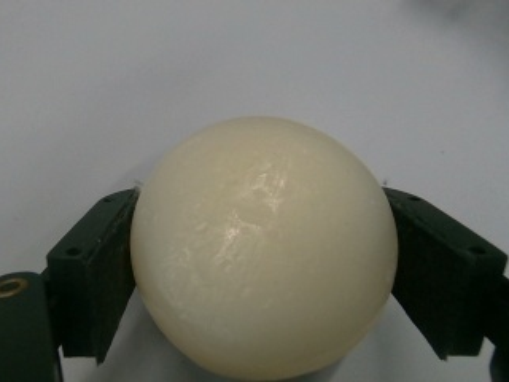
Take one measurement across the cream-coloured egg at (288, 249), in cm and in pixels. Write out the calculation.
True span ≈ 6.0 cm
Edge pixels: (131, 249), (396, 249)
Apparent span = 396 − 131 = 265 px
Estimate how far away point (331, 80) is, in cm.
14.6
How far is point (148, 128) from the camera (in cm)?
13.2
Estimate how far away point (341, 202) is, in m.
0.074
